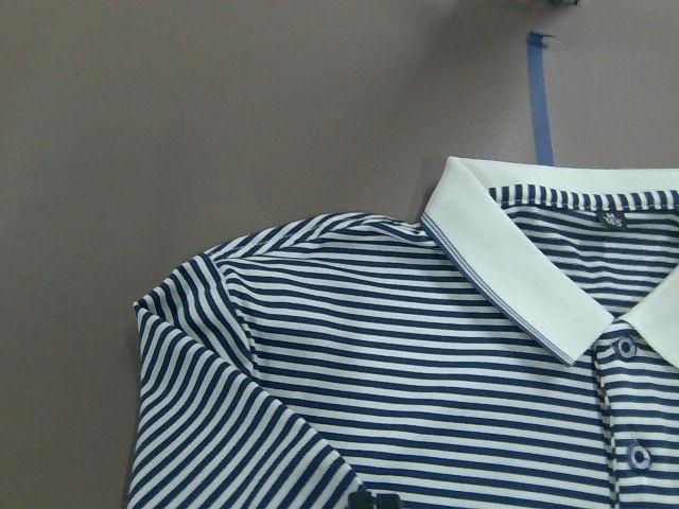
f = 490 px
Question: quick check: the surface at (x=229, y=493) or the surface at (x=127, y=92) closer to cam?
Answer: The surface at (x=229, y=493)

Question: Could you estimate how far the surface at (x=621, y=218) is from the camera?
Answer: ~0.270 metres

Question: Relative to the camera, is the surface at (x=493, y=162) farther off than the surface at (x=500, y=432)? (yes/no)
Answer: Yes

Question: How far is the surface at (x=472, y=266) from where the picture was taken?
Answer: ~0.247 metres

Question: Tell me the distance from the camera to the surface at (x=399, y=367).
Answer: ~0.235 metres

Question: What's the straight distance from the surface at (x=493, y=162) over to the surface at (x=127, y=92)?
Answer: ~0.213 metres

